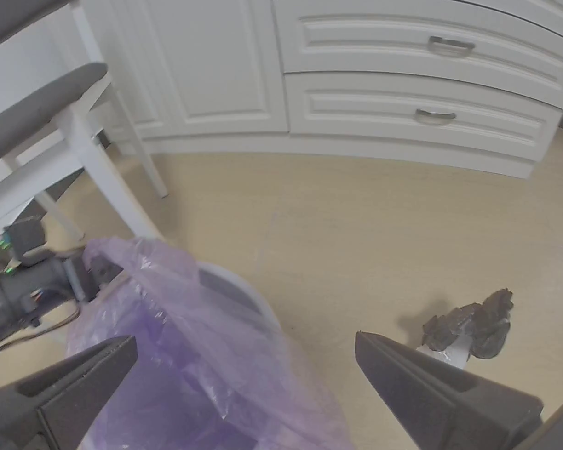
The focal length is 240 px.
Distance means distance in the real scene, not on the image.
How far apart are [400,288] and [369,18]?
56.4 cm

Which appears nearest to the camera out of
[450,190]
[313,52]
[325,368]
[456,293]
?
[325,368]

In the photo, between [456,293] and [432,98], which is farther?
[432,98]

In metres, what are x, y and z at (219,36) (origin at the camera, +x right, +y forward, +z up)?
(-0.141, 0.490, 0.480)

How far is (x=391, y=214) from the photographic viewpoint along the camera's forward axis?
570mm

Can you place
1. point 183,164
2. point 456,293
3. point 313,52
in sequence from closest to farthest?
1. point 456,293
2. point 313,52
3. point 183,164

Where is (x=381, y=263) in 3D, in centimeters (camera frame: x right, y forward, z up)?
(21.2, 49.1, -8.0)

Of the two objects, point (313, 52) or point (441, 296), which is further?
point (313, 52)

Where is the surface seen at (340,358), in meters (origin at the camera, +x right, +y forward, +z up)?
(0.107, 0.381, -0.228)

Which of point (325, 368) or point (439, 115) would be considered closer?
point (325, 368)

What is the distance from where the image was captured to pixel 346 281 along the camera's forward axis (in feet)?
1.556

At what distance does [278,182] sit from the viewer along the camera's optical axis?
0.684 m

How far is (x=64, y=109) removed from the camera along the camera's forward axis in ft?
0.532

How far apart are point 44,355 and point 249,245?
611 mm

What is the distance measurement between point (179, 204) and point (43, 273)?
53.5 cm

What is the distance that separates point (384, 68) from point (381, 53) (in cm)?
3.7

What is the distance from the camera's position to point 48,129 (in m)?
0.172

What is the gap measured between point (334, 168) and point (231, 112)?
0.355 meters

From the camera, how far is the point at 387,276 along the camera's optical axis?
1.540 feet

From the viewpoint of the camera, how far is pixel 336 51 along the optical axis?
0.479 metres

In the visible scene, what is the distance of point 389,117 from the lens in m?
0.589

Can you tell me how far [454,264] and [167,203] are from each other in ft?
2.525

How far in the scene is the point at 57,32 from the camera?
44.7 centimetres
